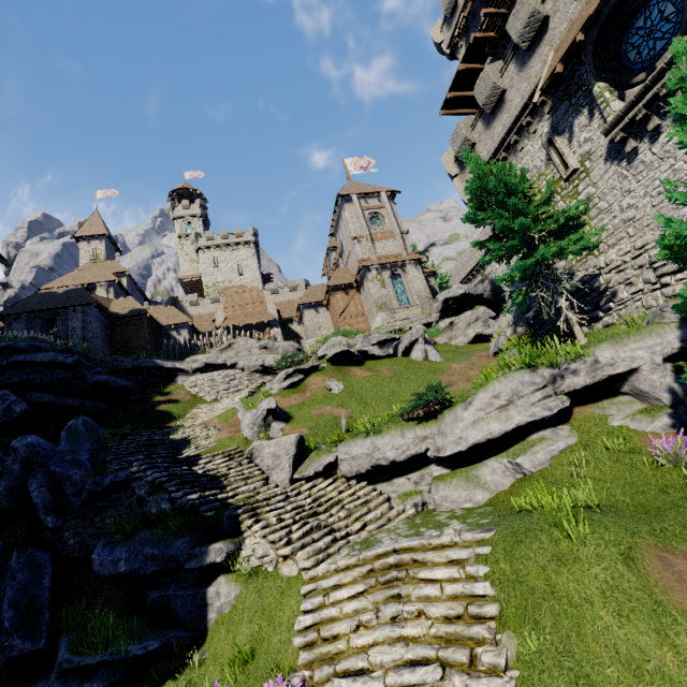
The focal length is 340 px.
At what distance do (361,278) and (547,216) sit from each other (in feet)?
73.3

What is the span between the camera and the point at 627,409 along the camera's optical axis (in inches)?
342

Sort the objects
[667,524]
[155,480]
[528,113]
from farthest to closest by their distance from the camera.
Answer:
[528,113]
[155,480]
[667,524]

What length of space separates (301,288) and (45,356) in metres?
39.3

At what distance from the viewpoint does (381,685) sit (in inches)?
203

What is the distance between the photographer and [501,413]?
9.31 metres

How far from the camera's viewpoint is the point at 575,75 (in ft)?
47.4

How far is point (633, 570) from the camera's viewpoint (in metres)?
4.61

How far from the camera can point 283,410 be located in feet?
54.8

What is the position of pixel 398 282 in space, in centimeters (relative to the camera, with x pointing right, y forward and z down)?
(553, 3434, -606)

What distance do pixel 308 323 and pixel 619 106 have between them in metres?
29.2

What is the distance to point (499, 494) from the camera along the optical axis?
875 cm

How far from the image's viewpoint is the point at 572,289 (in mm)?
13977

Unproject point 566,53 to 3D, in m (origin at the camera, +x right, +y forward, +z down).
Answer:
(9.04, 13.94, -11.78)

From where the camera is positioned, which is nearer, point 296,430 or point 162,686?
point 162,686

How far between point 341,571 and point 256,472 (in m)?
6.17

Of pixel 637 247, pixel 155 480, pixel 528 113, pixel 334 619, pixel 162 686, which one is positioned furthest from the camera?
pixel 528 113

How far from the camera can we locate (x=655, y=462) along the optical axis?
22.5 feet

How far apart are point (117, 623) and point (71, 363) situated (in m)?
15.9

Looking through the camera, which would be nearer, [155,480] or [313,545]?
[313,545]

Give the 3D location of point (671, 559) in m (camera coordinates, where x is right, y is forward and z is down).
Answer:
(4.45, 4.66, 2.93)

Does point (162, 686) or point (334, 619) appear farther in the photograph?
point (162, 686)

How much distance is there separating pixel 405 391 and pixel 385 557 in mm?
11350
